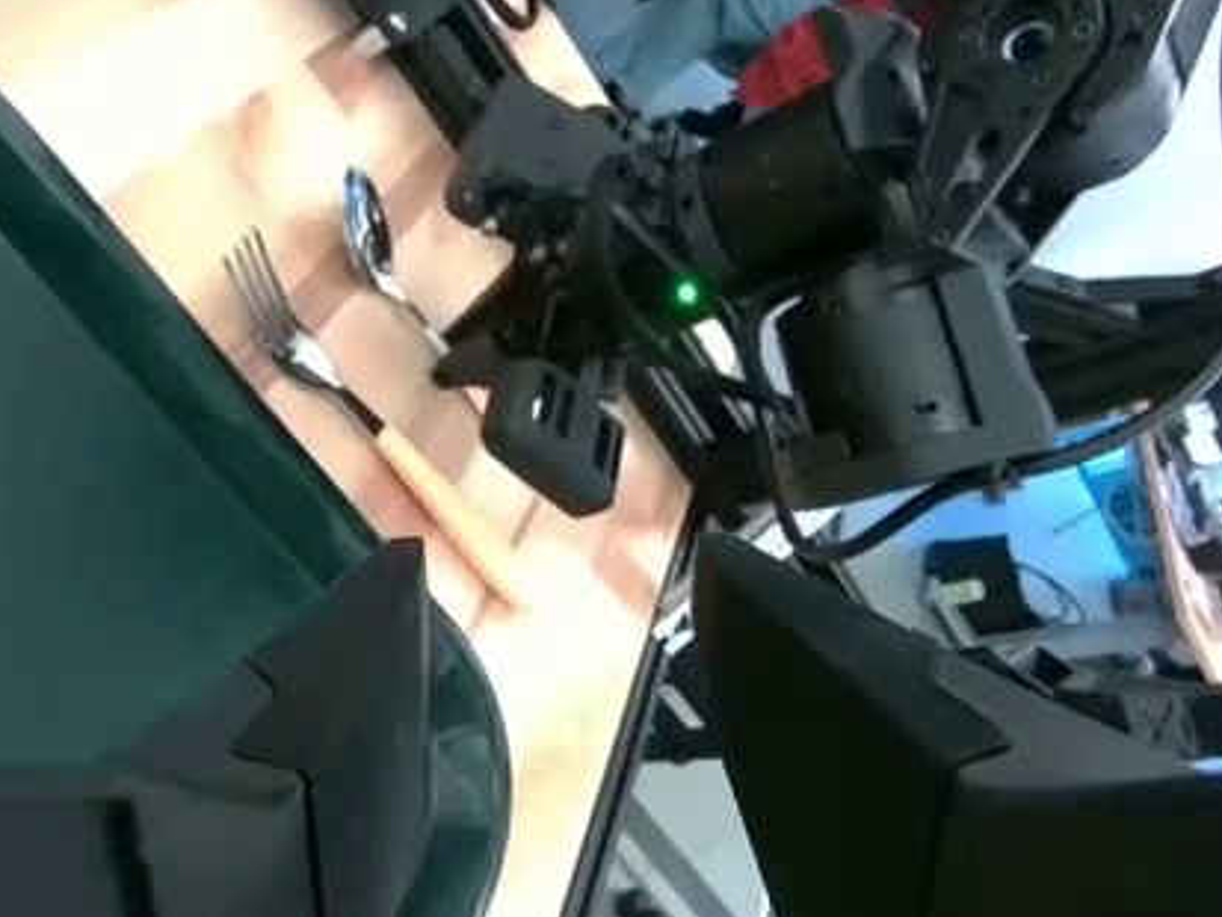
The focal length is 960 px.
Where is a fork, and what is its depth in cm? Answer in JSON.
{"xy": [294, 347], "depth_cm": 36.7}
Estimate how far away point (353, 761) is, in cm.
6.6
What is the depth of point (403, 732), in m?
0.084
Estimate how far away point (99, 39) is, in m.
0.343
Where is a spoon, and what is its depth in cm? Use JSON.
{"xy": [365, 226], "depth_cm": 41.8}
